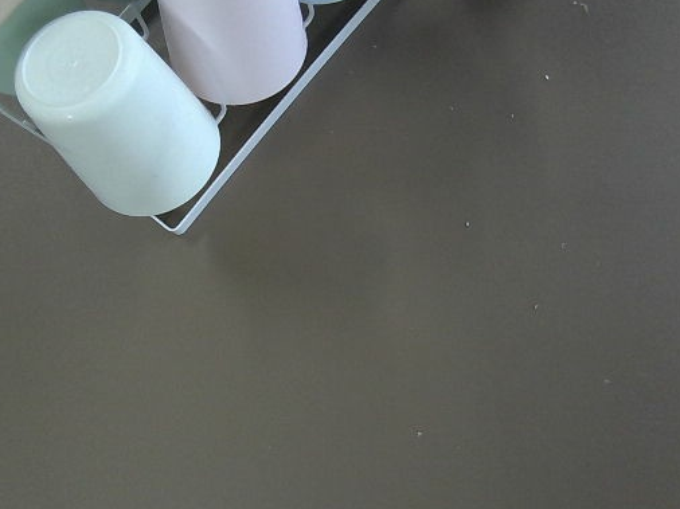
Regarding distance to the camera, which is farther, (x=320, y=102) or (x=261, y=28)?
(x=320, y=102)

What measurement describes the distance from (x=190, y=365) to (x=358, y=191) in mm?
156

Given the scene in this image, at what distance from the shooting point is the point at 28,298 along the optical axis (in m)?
0.409

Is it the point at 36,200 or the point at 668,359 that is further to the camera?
the point at 36,200

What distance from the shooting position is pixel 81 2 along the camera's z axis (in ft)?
1.080

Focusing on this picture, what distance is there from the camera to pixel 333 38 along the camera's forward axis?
0.421m

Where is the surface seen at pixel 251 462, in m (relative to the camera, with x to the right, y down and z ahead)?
(-0.054, 0.129, 0.387)

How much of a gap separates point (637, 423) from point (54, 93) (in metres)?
0.362

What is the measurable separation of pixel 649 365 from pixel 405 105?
0.727 feet

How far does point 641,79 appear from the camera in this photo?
408 millimetres

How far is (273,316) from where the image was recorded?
1.308 ft

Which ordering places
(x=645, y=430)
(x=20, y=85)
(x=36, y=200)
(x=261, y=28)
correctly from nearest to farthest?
(x=20, y=85) < (x=261, y=28) < (x=645, y=430) < (x=36, y=200)

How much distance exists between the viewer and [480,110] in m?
0.410

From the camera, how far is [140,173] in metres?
0.289

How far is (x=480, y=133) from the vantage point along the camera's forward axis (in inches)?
16.07

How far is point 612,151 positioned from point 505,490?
0.726 feet

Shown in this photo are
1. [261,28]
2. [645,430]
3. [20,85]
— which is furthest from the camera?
[645,430]

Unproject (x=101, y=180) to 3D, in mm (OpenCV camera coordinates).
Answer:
(-112, -35, 290)

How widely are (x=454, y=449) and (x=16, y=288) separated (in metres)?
0.301

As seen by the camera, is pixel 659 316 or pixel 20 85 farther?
pixel 659 316

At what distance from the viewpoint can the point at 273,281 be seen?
0.402 metres

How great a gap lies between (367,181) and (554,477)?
0.213 metres

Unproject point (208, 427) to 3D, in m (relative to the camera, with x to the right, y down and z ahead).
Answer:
(-0.082, 0.109, 0.391)
